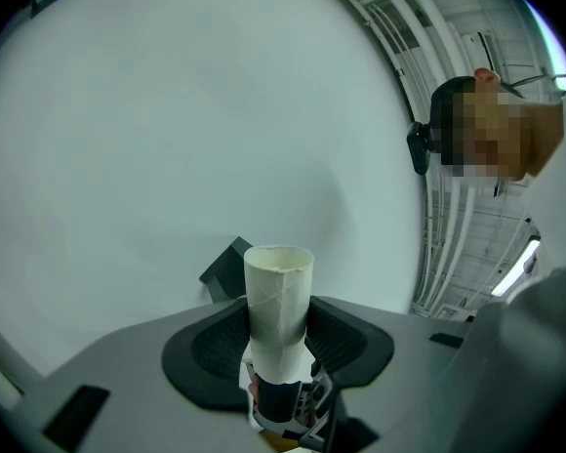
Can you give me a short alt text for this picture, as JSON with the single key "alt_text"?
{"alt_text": "Wrist camera view of a black gripper holding a white cylinder, with a person in a dark cap at the right"}
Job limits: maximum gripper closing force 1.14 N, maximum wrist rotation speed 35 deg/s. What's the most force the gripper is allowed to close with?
The gripper may close with at most 1.14 N.
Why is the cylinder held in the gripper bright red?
It isn't red; it's white.
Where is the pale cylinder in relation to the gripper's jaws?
The pale cylinder is between the gripper's two black jaws.
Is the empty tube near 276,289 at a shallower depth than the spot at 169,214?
Yep
